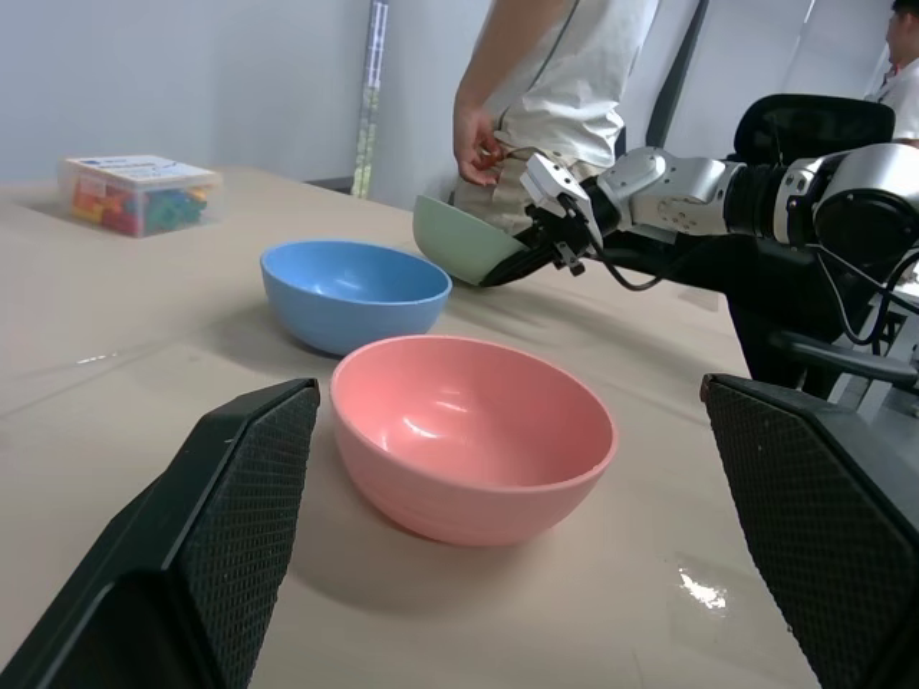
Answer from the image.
width across the pink bowl at (470,441) ... 0.120 m
closest between the green bowl at (461,243) and the pink bowl at (470,441) ... The pink bowl
